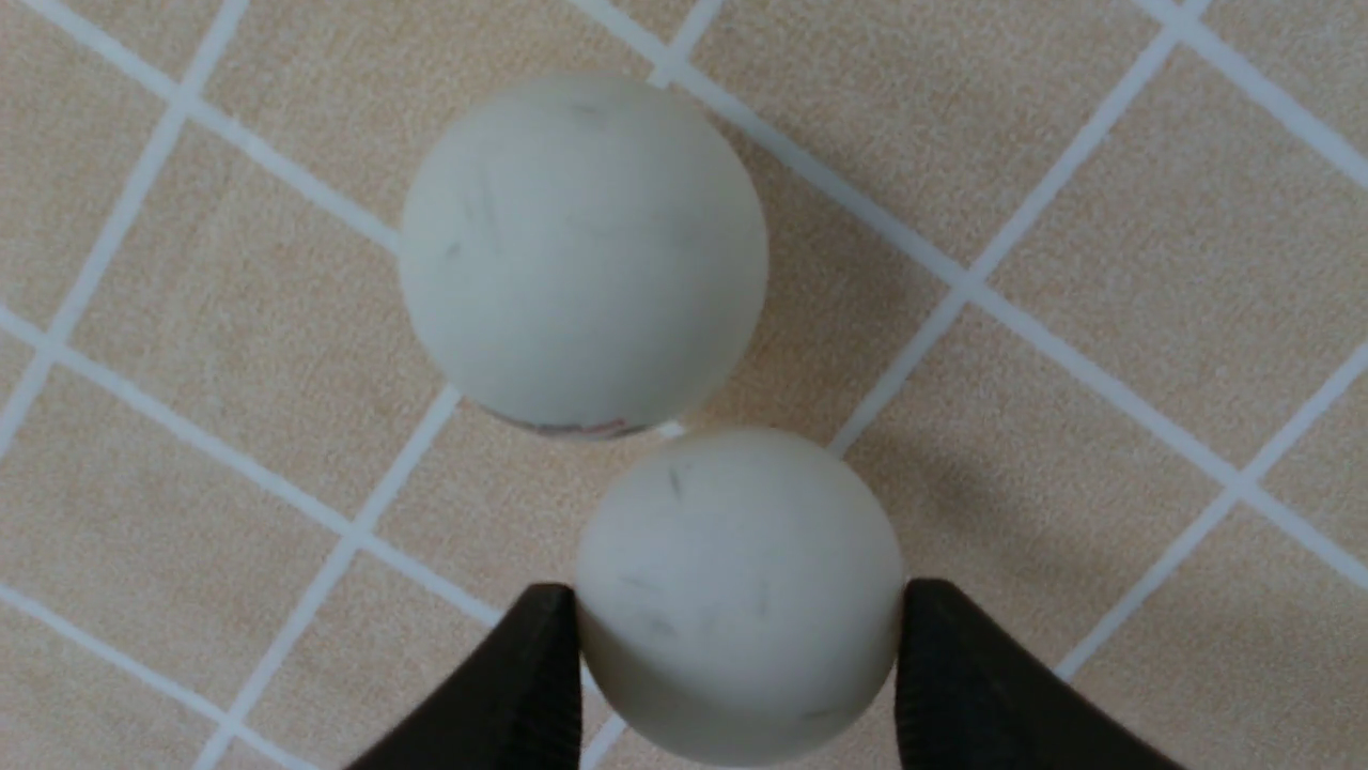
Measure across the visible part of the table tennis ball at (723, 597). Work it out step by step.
True size ≈ 3.4 cm
Opposite edges: (578, 597), (899, 597)
Size in pixels = 899 - 578 = 321 px
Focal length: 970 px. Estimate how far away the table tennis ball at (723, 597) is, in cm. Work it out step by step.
Depth = focal length · true size / size in pixels = 970 · 3.4 / 321 = 10.3 cm
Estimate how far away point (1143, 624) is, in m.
0.141
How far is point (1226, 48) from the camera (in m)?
0.119
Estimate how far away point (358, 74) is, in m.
0.121
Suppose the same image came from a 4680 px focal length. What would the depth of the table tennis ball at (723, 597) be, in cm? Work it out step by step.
Depth = focal length · true size / size in pixels = 4680 · 3.4 / 321 = 49.6 cm
